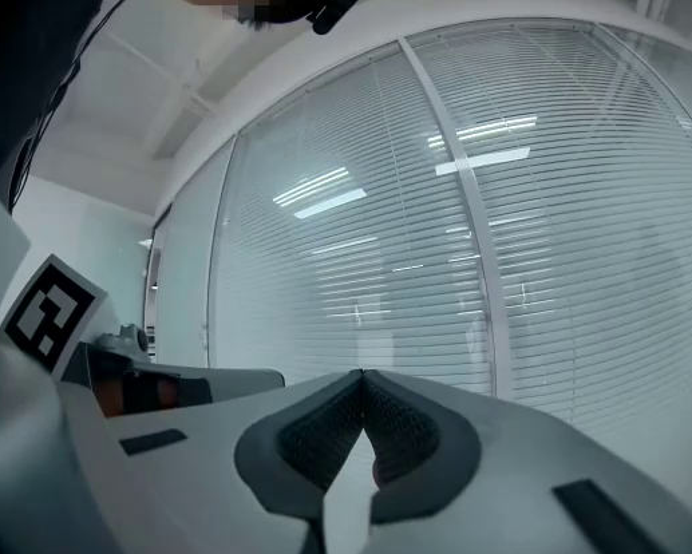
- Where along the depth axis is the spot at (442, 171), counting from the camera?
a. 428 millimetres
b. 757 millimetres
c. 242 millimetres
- a
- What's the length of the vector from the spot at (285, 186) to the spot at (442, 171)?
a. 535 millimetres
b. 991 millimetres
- a
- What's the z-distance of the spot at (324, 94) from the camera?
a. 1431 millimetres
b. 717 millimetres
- b
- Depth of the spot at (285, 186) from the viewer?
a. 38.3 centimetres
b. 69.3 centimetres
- b
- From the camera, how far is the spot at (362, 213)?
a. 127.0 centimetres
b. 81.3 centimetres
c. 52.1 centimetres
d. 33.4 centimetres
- c
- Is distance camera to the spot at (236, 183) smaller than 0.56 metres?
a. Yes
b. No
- b
